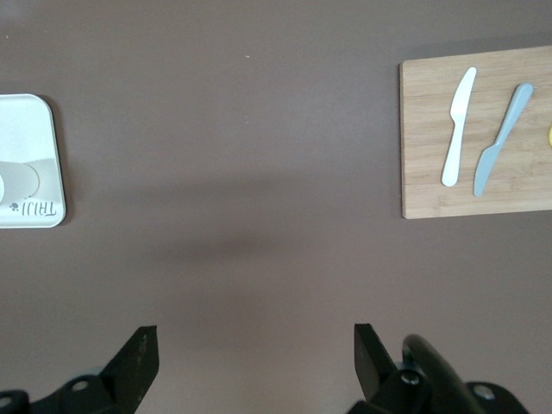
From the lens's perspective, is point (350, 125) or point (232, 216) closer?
point (350, 125)

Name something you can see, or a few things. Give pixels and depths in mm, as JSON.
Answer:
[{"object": "wooden cutting board", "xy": [432, 129], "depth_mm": 505}]

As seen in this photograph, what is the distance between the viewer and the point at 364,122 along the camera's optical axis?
0.518 m

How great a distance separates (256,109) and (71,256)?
418 millimetres

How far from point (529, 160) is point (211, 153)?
492 mm

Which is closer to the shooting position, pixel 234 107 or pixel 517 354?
pixel 234 107

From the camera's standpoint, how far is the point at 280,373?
1.992 feet

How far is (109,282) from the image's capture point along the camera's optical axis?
0.594 metres

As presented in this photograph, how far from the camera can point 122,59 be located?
52.1 centimetres

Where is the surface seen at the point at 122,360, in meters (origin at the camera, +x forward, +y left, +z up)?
(0.119, 0.056, -0.054)

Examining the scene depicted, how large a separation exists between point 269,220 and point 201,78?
9.84 inches

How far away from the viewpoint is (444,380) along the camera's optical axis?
98 millimetres

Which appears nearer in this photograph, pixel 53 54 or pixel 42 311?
pixel 53 54

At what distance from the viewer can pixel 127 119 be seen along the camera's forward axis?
21.20 inches

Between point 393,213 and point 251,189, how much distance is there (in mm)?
235

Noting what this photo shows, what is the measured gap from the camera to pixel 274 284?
0.575 meters

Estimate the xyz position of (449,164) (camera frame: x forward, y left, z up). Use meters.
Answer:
(0.510, -0.264, 0.068)

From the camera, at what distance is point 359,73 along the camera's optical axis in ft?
1.658
